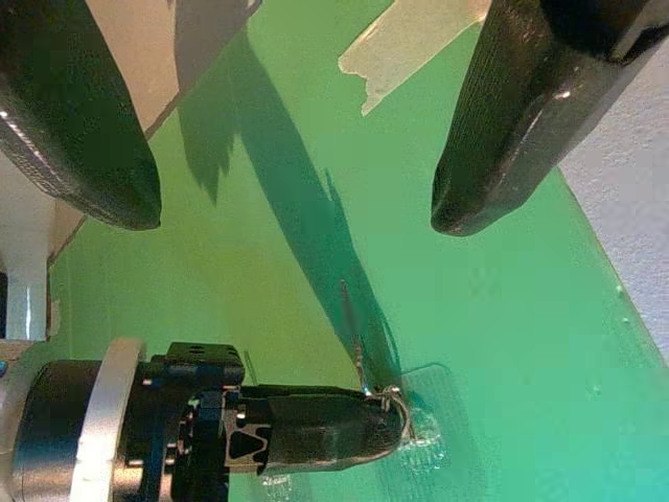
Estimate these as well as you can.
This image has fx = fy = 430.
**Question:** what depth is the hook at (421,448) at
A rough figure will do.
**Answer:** about 18 cm

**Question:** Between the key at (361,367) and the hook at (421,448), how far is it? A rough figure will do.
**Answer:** about 4 cm

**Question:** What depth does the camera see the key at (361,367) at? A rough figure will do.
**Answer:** about 20 cm

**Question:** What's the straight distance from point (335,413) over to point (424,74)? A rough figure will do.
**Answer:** about 15 cm

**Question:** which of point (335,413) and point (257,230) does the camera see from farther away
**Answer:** point (257,230)

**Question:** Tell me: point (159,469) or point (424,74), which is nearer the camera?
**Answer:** point (159,469)

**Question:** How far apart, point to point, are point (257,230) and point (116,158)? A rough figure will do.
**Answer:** about 18 cm

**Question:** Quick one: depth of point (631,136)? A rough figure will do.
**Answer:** about 14 cm

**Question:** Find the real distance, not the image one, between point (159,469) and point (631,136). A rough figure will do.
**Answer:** about 18 cm

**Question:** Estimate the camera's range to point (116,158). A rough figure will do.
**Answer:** about 8 cm

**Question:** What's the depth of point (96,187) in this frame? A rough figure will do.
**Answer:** about 8 cm

